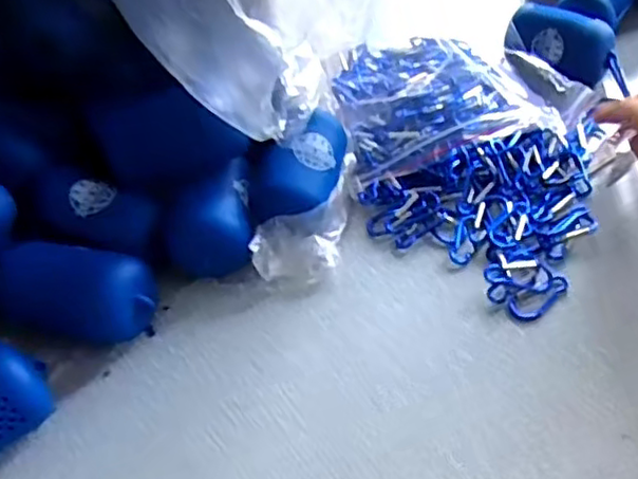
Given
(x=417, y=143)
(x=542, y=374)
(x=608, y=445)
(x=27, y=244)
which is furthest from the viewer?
(x=417, y=143)

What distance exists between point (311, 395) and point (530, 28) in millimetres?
364

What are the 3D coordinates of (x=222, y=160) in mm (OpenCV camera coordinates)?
(-65, -55, 511)

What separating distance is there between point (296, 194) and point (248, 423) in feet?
0.512

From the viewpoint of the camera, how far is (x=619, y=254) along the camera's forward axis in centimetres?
45.4

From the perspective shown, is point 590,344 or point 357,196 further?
point 357,196

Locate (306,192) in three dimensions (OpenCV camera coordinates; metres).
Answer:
(-0.007, -0.031, 0.485)

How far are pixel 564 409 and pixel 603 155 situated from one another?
0.744 feet

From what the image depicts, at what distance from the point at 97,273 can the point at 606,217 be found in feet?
1.107

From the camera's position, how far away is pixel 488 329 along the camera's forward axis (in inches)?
16.88

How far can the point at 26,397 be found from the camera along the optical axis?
0.415 meters

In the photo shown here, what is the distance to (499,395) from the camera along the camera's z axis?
1.295 feet

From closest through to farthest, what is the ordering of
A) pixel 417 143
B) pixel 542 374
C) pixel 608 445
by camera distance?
pixel 608 445, pixel 542 374, pixel 417 143

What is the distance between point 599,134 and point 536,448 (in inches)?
10.94

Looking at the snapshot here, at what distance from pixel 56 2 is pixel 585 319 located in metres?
0.434

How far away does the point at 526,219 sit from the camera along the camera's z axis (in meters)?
0.478

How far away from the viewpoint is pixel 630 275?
44.0 cm

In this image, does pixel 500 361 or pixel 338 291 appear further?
pixel 338 291

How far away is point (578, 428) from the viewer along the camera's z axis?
37.0 centimetres

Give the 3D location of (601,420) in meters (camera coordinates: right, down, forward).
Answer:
(0.156, 0.100, 0.371)

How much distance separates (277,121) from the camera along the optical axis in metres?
0.477

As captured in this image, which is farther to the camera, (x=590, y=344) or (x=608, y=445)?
(x=590, y=344)

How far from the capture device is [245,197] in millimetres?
491
